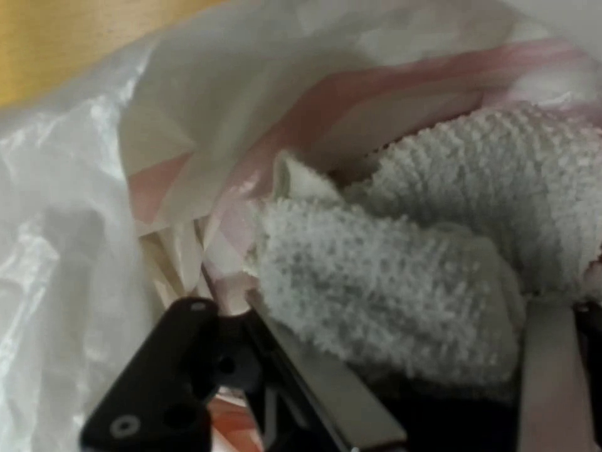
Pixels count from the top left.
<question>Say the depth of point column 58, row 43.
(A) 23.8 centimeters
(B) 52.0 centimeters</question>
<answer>A</answer>
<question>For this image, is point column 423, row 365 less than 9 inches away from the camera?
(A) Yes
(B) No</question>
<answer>A</answer>
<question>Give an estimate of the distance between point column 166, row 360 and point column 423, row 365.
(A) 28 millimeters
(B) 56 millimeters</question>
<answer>B</answer>
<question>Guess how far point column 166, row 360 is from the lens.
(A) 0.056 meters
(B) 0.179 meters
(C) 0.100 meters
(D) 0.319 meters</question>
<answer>C</answer>
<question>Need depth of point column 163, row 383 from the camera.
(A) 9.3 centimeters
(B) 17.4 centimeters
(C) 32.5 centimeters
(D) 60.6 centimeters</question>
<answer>A</answer>
